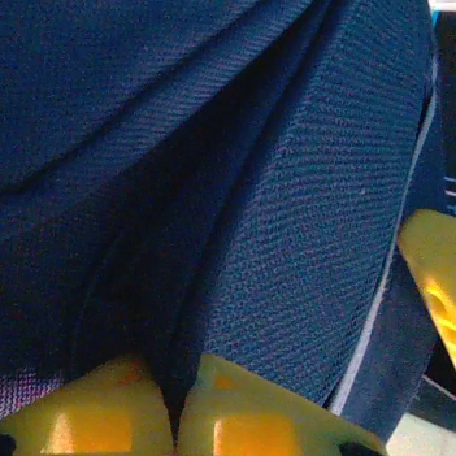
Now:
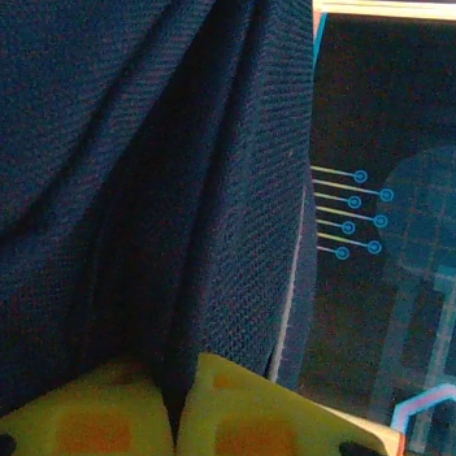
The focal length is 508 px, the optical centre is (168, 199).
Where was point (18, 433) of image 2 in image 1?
on the gripper
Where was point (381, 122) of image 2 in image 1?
out of view
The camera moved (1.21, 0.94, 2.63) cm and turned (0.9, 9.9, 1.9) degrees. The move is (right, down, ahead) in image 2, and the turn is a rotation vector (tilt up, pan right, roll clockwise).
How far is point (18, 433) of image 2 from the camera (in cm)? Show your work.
Match in image 1: it moves with the camera, so can't triangulate
Depth by eye ≈ 6.5 cm
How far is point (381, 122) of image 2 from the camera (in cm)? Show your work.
Match in image 1: out of view, so can't triangulate
Depth by eye ≈ 70.3 cm
